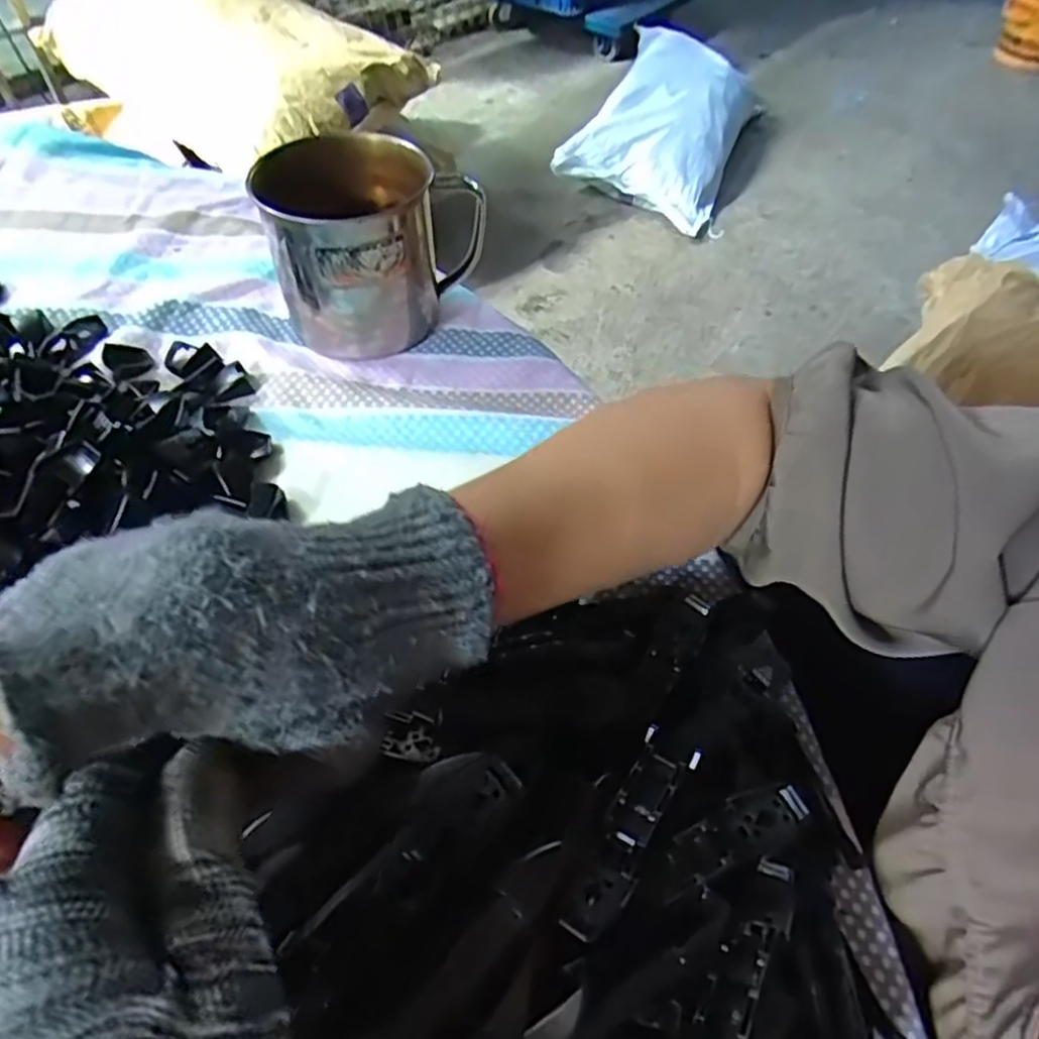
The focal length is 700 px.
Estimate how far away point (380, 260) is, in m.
0.353
